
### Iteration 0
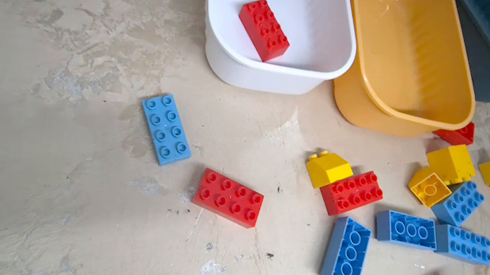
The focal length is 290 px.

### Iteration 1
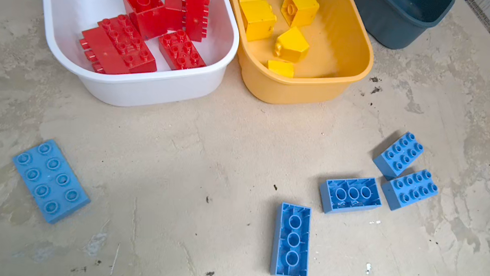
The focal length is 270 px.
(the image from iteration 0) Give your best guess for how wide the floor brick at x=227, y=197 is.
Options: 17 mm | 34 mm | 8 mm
34 mm
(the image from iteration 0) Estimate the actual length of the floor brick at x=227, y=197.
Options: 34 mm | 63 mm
63 mm
